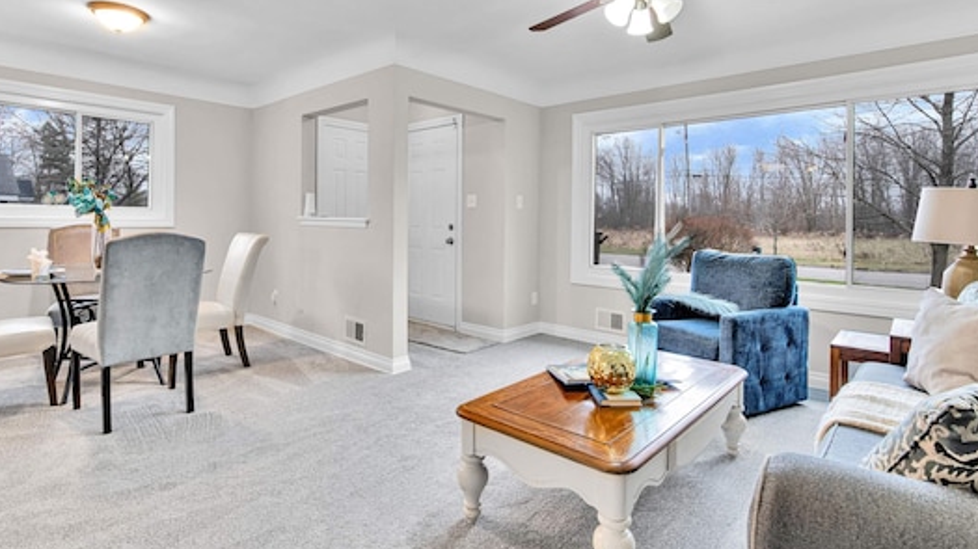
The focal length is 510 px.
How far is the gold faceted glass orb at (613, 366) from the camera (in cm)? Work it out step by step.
Edges: (610, 344), (610, 393)
True size: about 17.5 cm
Apparent size = 393 - 344 = 49 px
Depth = focal length * true size / apparent size = 510 * 17.5 / 49 = 182.1 cm
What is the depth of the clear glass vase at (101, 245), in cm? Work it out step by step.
Edges: (101, 225), (99, 268)
True size: about 27.7 cm
Apparent size = sqrt((101 - 99)^2 + (268 - 225)^2) = 43 px
Depth = focal length * true size / apparent size = 510 * 27.7 / 43 = 328.5 cm
